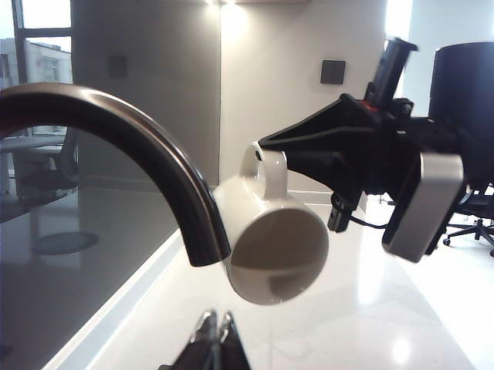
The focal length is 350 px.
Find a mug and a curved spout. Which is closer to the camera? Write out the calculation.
Mug: at (276, 237), depth ≈ 30.9 cm
Curved spout: at (91, 111), depth ≈ 17.4 cm
Compare the depths: 17.4 < 30.9
Closer: curved spout
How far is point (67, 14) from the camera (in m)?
0.467
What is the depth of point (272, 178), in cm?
27.9
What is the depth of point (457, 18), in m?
3.239
